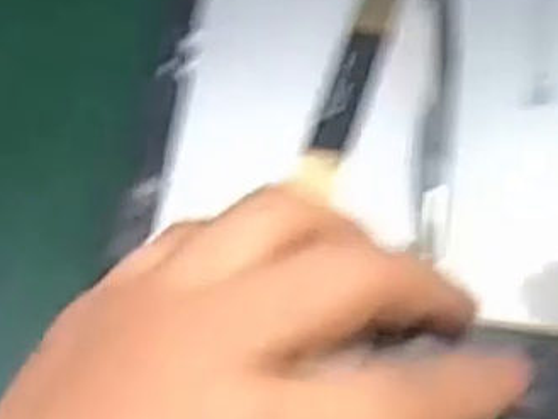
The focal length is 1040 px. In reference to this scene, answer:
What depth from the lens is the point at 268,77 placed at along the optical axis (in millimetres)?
314

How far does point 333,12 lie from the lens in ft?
1.062

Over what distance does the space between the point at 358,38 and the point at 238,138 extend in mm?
51

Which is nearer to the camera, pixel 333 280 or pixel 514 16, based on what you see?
pixel 333 280

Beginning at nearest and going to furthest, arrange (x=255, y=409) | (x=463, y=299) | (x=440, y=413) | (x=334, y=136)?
(x=255, y=409)
(x=440, y=413)
(x=463, y=299)
(x=334, y=136)

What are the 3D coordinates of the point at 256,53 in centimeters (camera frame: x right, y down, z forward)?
(-0.7, -4.8, 31.7)

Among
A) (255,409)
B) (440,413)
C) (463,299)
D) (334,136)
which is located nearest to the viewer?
(255,409)

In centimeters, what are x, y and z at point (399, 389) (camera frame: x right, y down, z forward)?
(2.6, 3.9, 22.6)

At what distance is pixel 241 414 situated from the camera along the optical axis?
8.07 inches

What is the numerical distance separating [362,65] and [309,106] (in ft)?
0.074

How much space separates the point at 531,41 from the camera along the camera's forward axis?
1.058 feet

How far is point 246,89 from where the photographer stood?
0.311 metres

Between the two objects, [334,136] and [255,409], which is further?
[334,136]

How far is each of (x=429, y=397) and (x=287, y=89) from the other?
117mm

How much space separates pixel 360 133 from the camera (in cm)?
31.0

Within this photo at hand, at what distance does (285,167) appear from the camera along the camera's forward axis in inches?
11.87

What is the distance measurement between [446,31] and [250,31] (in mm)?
60

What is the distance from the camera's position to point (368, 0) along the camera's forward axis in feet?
1.066

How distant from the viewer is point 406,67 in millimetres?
318

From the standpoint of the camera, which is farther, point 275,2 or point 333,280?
point 275,2

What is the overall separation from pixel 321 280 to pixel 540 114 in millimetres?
114

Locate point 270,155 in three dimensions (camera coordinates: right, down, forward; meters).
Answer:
(-0.002, -0.016, 0.302)

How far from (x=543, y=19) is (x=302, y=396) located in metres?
0.169
